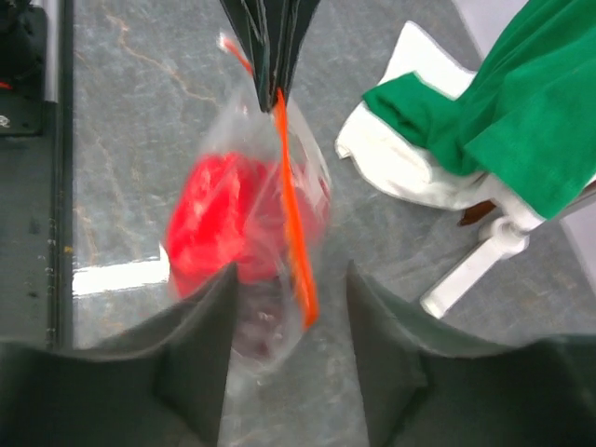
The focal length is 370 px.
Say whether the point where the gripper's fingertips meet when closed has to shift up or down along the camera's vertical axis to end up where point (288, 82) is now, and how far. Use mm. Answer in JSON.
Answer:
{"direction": "up", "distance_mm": 101}

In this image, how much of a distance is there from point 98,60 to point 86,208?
213 mm

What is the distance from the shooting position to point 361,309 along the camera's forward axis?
0.113 metres

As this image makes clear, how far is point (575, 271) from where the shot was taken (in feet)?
1.815

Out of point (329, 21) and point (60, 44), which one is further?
point (329, 21)

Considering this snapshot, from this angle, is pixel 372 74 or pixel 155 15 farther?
pixel 372 74

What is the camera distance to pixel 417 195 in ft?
1.581

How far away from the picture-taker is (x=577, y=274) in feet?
1.815

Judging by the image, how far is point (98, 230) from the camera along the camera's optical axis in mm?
394

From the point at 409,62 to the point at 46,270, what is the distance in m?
0.608

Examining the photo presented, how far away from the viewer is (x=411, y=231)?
1.646ft

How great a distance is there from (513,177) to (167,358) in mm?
228

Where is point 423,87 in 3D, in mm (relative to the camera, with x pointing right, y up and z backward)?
(188, 203, -535)

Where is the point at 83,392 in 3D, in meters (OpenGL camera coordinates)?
(-0.027, -0.022, -0.046)

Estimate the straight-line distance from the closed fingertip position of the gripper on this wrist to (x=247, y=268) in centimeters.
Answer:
7.1

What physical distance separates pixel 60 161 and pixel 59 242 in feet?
0.323

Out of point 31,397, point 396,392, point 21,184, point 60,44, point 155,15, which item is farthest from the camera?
point 155,15

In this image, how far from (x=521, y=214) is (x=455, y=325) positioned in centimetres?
21.9

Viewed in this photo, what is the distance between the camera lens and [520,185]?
219 millimetres

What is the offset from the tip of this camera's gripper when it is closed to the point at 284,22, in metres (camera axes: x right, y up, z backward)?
(-0.004, 0.122, -0.032)

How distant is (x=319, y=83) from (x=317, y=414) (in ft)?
1.500

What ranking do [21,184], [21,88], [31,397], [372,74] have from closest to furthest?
[31,397]
[21,184]
[21,88]
[372,74]

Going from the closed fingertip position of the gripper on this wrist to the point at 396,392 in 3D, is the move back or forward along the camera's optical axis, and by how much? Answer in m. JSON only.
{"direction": "back", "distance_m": 0.073}

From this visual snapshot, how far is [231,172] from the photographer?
23.5 cm

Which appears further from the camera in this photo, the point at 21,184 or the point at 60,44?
the point at 60,44

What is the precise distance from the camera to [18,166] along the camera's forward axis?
1.295ft

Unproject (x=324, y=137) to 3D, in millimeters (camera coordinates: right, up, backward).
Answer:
(41, 125, -524)
